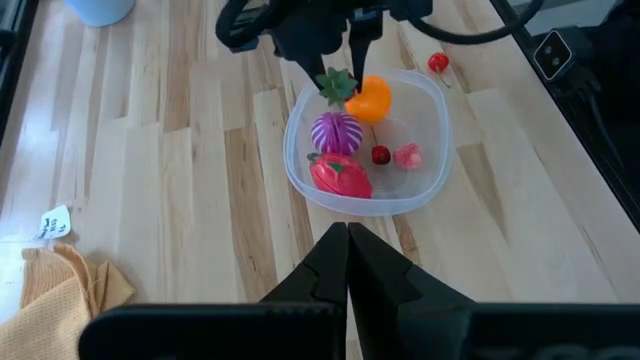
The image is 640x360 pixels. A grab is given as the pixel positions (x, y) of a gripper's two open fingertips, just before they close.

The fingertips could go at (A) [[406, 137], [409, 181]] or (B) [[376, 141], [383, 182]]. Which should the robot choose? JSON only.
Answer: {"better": "A", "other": "blocked"}

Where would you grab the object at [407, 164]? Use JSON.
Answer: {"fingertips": [[403, 139], [409, 180]]}

